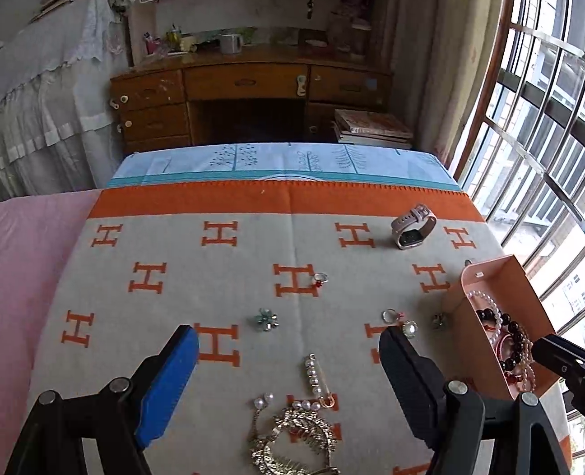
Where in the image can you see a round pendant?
(408, 328)

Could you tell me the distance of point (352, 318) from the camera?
274 mm

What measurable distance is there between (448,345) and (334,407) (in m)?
0.144

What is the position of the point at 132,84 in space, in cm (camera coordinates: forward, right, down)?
(89.5, -66.3, -65.9)

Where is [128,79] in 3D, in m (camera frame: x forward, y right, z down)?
(0.876, -0.673, -0.678)

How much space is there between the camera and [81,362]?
0.210 meters

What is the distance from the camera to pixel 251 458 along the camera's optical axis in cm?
17.4

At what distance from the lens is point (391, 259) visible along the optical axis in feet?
1.089

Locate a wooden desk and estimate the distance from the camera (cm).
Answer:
[251, 96], 101.3 cm

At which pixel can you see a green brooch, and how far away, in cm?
(265, 319), 25.8 cm

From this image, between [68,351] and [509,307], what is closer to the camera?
[68,351]

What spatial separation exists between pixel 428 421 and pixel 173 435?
0.220 meters

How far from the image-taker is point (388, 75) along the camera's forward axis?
946 millimetres

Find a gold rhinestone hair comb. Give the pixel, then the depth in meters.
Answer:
[292, 448], 0.183 meters

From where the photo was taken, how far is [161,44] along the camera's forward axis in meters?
1.088

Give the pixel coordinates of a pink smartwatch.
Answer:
(411, 227)

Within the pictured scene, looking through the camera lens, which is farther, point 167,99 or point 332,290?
point 167,99

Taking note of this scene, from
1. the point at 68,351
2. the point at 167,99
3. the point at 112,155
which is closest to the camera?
the point at 68,351

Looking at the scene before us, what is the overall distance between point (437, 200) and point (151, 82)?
1114 millimetres

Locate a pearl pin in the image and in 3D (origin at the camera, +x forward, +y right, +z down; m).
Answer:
(313,373), at (0.228, 0.019, 0.122)

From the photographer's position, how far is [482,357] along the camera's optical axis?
21.2 cm

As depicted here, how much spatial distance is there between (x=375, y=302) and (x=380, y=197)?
0.627 ft

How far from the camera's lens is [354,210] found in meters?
0.391
